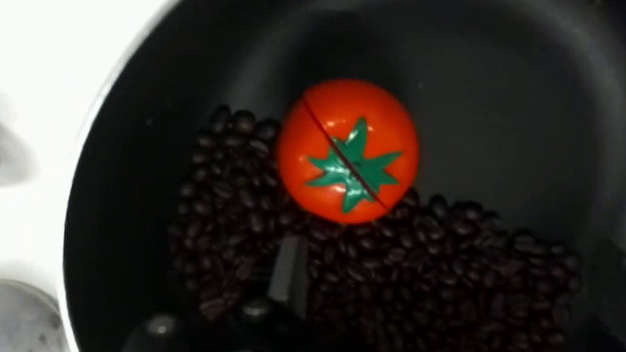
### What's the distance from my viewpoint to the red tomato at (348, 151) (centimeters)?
Somewhere near 19.6 cm.

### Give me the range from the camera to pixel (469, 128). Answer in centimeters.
23.4 cm or so.

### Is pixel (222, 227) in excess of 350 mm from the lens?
No.

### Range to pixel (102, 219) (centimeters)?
Somewhere near 18.0 cm.

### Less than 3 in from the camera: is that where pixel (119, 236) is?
No.

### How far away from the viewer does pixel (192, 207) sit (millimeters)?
The depth is 241 mm.

